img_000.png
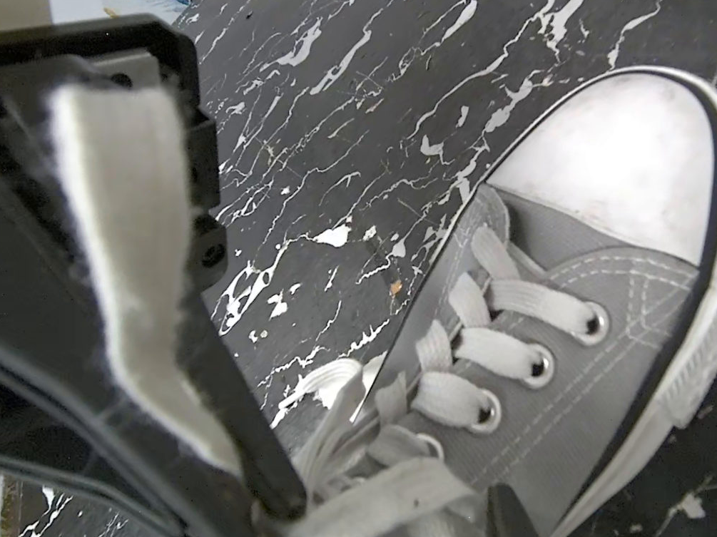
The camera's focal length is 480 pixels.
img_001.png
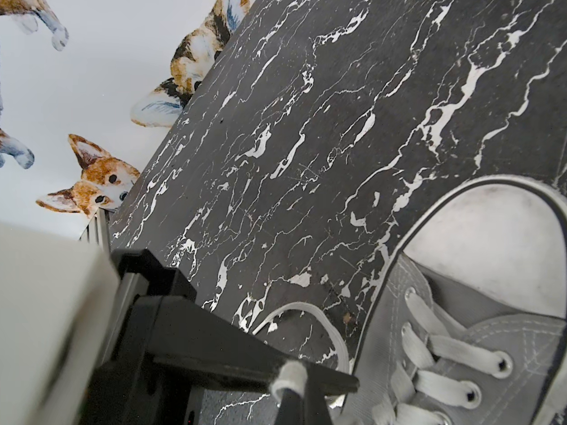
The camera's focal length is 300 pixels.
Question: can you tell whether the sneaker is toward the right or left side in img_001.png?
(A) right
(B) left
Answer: (A)

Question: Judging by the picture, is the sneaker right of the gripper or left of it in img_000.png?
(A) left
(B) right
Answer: (B)

